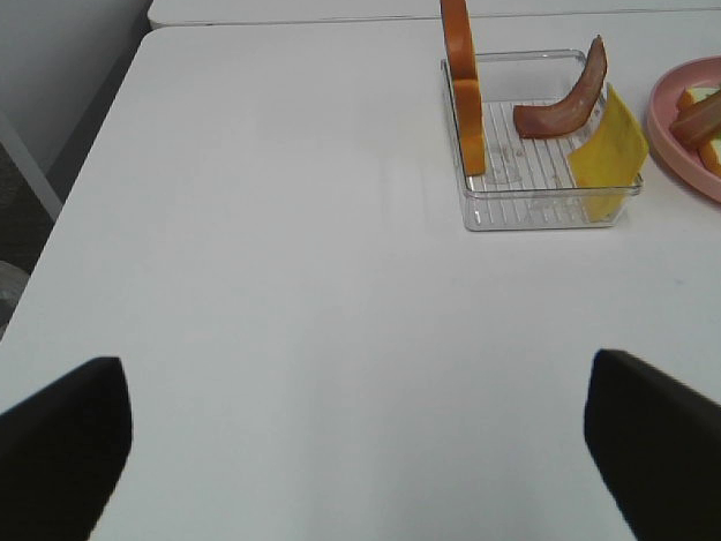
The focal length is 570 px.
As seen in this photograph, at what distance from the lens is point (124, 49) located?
71.7 centimetres

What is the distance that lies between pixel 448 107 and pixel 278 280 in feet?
0.839

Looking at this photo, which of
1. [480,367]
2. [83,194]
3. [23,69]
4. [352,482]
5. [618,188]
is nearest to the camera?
[352,482]

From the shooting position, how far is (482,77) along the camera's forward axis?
0.585 metres

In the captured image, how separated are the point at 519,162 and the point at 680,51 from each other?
0.872ft

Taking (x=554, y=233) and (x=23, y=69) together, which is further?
(x=23, y=69)

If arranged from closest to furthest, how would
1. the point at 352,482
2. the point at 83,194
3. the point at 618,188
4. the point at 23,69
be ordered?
the point at 352,482, the point at 618,188, the point at 83,194, the point at 23,69

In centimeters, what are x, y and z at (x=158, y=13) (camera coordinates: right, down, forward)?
(-25.3, -32.3, 70.5)

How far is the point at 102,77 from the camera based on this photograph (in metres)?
0.682

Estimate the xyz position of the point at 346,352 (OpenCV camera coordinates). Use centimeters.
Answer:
(-1.0, 5.7, 40.3)

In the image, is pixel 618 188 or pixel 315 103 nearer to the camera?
pixel 618 188

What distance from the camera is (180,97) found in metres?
0.597

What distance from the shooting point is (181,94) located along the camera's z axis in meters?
0.601

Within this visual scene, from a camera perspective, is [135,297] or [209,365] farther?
[135,297]

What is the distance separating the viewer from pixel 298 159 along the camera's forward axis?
0.531m

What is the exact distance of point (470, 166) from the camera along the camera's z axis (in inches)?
19.49

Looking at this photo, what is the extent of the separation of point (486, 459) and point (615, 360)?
10.29 inches

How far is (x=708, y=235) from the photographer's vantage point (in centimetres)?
45.9

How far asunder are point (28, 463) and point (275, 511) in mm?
276

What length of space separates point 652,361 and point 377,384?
18.6cm

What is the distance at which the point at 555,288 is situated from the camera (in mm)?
432

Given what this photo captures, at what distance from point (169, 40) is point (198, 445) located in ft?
1.648

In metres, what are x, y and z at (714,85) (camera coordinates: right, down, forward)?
(0.350, -0.183, 0.561)
